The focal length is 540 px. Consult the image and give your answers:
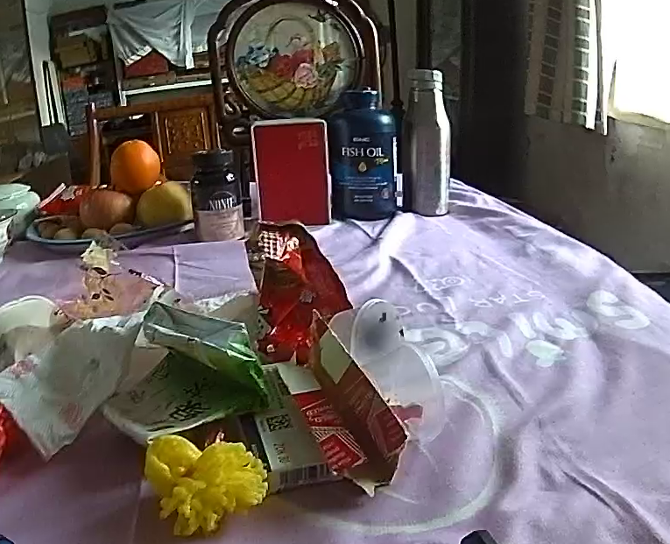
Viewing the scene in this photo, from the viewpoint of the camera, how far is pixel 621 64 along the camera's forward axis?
1.294 meters

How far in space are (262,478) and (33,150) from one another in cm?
332.1

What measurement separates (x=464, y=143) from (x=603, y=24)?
0.790 m

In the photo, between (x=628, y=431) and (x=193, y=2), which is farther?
(x=193, y=2)

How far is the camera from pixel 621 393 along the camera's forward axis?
1.117 ft

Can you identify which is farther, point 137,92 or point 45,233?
point 137,92

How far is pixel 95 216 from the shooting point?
26.74 inches

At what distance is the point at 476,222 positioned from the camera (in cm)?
72.2

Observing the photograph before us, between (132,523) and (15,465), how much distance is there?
96mm

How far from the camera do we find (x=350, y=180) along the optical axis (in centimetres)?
73.7

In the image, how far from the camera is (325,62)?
80.5 cm

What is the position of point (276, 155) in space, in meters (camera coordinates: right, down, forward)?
(-0.072, -0.153, 0.693)

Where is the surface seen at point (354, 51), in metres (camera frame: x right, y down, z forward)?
(0.042, -0.351, 0.807)

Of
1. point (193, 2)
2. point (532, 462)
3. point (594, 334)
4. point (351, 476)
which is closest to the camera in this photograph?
point (351, 476)

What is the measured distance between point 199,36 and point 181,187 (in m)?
4.813

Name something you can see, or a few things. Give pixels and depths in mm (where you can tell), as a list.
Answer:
- red snack bag (299, 295): 371 mm
- yellow mesh ball (208, 483)
- red carton (356, 413): 276 mm
- green packet (203, 352): 279 mm

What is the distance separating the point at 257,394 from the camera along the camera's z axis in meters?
0.294

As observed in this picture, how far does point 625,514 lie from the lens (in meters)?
0.227
